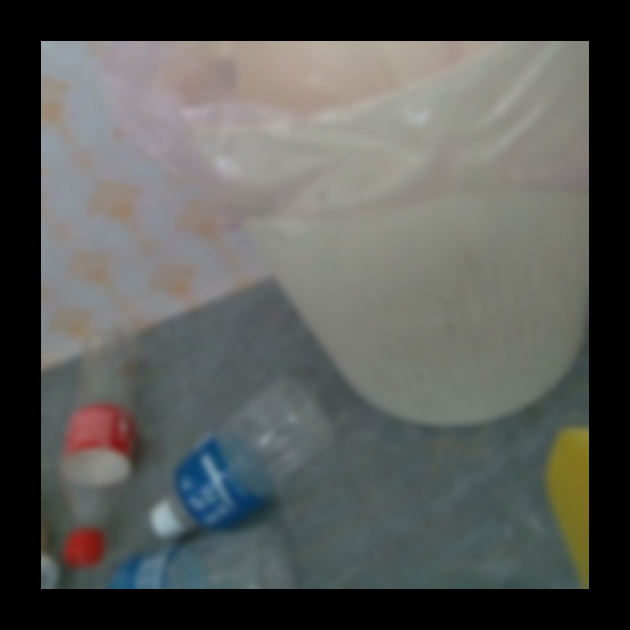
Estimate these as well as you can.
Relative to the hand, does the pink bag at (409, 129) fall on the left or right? right
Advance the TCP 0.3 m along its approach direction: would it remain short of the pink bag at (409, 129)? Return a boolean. false
